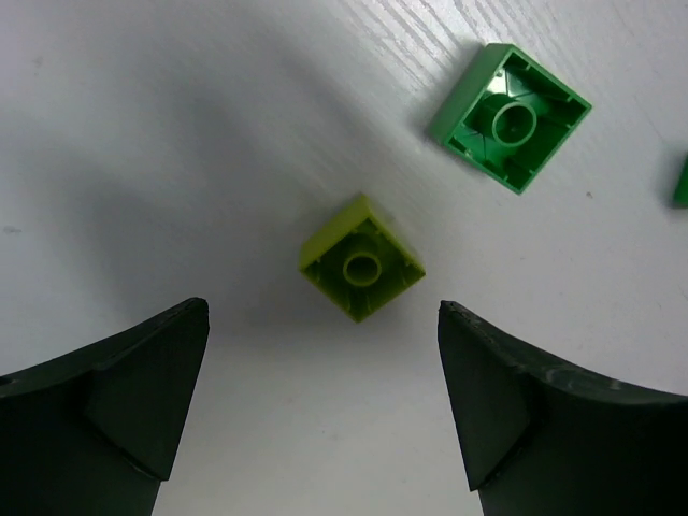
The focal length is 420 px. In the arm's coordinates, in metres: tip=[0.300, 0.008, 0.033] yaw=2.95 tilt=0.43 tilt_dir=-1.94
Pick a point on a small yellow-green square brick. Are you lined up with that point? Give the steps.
Small yellow-green square brick: at (362, 271)
Spot straight below the gripper: (318, 276)
Error right in the image ≈ 0.015 m
Error up in the image ≈ 0.011 m
Image right, in the arm's axes = (cos(yaw), sin(yaw)) = (cos(2.95), sin(2.95)) = (-0.982, 0.190)
Image up, in the arm's axes = (-sin(yaw), cos(yaw)) = (-0.190, -0.982)
Move = error right * image right + error up * image up = 0.015 * (-0.982, 0.190) + 0.011 * (-0.190, -0.982) = (-0.017, -0.008) m
Goal = tip + move = (0.300, 0.008) + (-0.017, -0.008) = (0.283, 0.000) m
Length of the move = sqrt((-0.017)^2 + (-0.008)^2) = 0.019 m
Lined up (within 0.02 m)? 0.019 < 0.02, so yes
